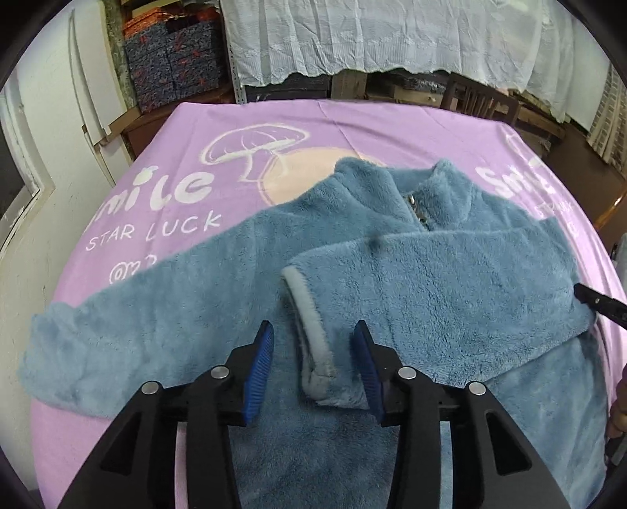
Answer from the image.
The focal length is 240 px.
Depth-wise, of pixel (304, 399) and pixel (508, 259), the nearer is pixel (304, 399).
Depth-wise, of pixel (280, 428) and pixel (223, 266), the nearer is pixel (280, 428).
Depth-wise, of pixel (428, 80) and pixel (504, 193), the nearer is pixel (504, 193).
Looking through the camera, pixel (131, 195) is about 23.3 cm away.
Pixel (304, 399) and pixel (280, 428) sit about 2.1 cm from each other.
